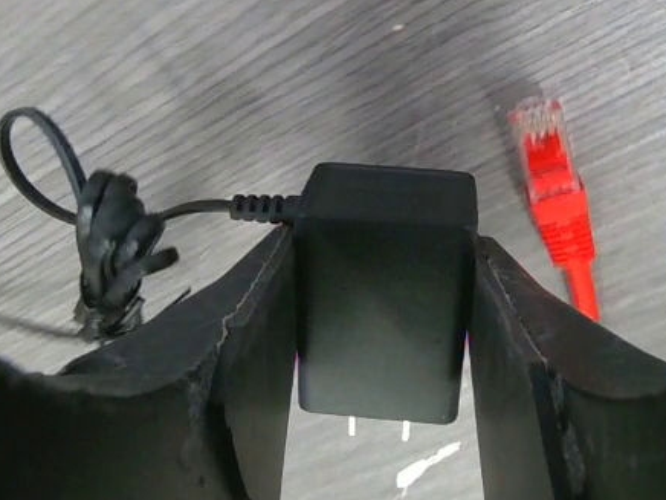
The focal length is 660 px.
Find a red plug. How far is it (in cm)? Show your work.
Pixel: (555, 188)
Opposite edges: (533, 216), (587, 203)
Span in the image = √((587 - 533)² + (216 - 203)²) = 56 px
Physical span ≈ 1.3 cm
Distance from the camera = focal length × physical span / span in the image = 660 × 1.3 / 56 = 15.3 cm
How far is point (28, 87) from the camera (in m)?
0.179
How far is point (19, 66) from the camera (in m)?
0.177
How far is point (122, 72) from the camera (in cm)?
17.3
